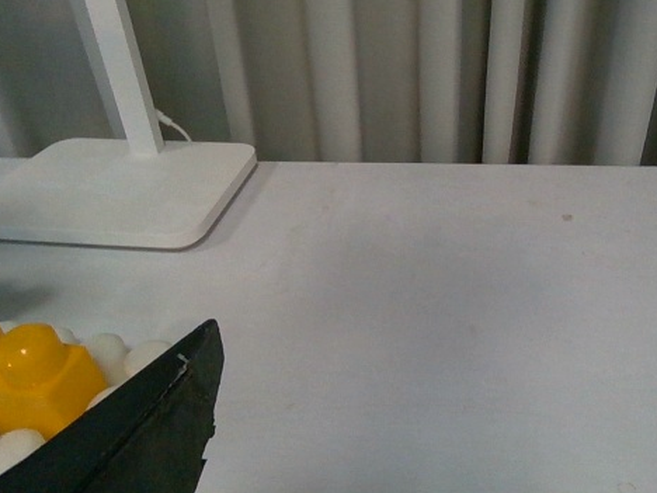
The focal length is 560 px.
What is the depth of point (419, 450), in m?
0.280
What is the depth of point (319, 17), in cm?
51.1
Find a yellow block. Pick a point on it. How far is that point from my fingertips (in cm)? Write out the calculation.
Where the fingertips would meet: at (438, 334), depth ~ 10.0 cm
Yellow block: at (18, 378), depth ~ 23.1 cm
Forward = object depth - fingertip depth = 23.1 - 10.0 = 13.1 cm
Right of the fingertips ~ -16.5 cm
Down from the fingertips ~ 4.8 cm
Straight-line distance = sqrt(forward**2 + right**2 + down**2) = sqrt(13.1**2 + (-16.5)**2 + 4.8**2) = 21.6 cm
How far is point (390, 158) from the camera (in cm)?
60.1
